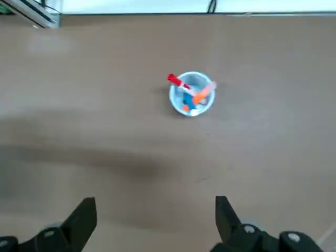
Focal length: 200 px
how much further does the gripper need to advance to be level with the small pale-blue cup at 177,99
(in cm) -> The small pale-blue cup at 177,99 is 30.7 cm ahead.
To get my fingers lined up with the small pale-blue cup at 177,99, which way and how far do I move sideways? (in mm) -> I'd say 27 mm right.
